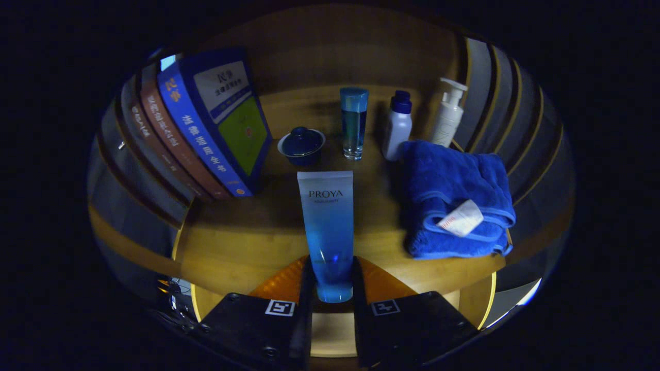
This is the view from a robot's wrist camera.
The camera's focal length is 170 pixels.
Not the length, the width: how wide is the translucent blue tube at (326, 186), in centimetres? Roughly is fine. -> 3 cm
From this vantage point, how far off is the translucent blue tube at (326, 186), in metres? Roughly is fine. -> 0.10 m
